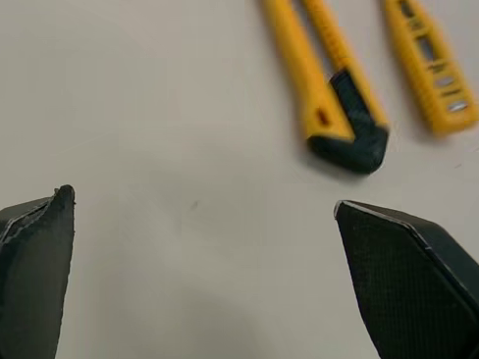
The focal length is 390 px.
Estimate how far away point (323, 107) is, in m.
0.164
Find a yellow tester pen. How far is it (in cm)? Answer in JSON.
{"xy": [451, 108], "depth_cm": 16.0}
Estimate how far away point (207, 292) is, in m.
0.127
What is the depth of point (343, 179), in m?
0.154
